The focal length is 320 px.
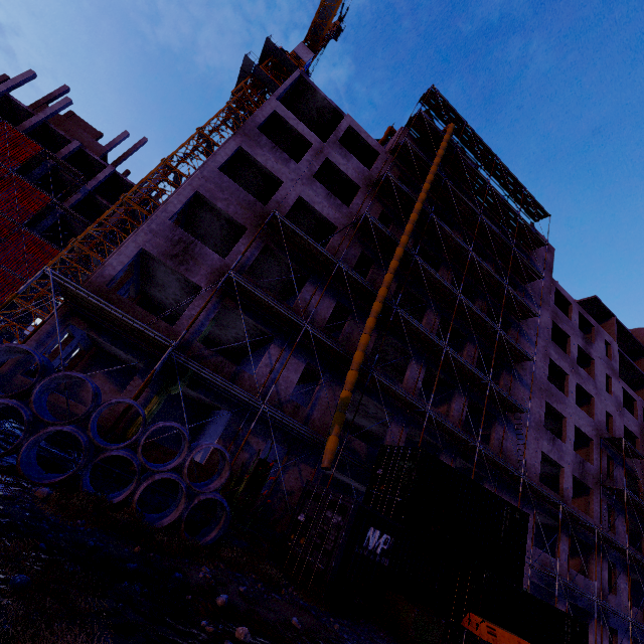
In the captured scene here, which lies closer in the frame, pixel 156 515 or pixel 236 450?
pixel 156 515

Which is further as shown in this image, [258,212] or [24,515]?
[258,212]

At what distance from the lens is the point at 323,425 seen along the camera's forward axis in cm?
1555

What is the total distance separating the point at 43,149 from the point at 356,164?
32.9 meters

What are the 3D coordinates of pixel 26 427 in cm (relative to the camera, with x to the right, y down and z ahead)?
(-629, 224, 686)

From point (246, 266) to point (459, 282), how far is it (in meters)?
17.1

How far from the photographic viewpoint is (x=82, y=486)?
282 inches

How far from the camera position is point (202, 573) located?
6.51 m

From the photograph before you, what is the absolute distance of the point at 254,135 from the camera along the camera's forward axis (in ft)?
58.9

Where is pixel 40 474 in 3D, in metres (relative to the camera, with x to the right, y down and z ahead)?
(-6.42, 3.48, 7.36)

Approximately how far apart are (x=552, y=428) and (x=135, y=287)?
35364 mm

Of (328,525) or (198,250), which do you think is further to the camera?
(198,250)

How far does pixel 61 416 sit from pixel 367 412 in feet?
51.4

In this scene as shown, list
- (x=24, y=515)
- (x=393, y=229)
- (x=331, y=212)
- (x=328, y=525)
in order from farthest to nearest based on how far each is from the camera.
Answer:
(x=393, y=229), (x=331, y=212), (x=328, y=525), (x=24, y=515)

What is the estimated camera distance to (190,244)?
48.1ft

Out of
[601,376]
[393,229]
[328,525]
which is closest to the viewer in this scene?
[328,525]

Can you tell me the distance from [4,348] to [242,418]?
832cm

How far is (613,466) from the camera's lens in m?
27.6

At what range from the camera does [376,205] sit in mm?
21391

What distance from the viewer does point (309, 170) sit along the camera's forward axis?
1928 cm

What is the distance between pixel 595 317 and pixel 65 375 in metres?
48.0

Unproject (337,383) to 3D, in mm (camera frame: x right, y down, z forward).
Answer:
(799, 3171, 16500)

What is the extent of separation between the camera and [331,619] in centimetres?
757
